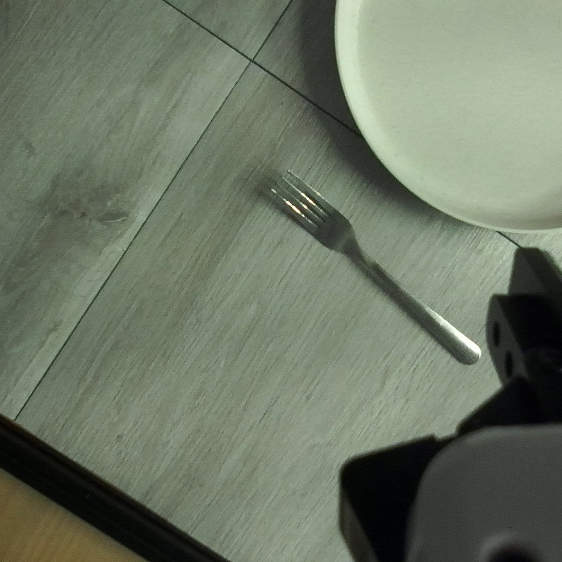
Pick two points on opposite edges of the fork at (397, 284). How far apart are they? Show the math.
True size ≈ 18.1 cm
Edge pixels: (276, 180), (480, 355)
Size in pixels = √((480 − 276)² + (355 − 180)²) = 269 px
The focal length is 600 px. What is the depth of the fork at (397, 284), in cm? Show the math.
Distance from the camera = focal length × true size ÷ size in pixels = 600 × 18.1 ÷ 269 = 40.4 cm
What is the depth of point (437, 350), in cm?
40.6
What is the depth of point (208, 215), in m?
0.40
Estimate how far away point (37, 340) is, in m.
0.40
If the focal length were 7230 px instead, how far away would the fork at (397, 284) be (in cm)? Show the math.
Distance from the camera = focal length × true size ÷ size in pixels = 7230 × 18.1 ÷ 269 = 486.5 cm
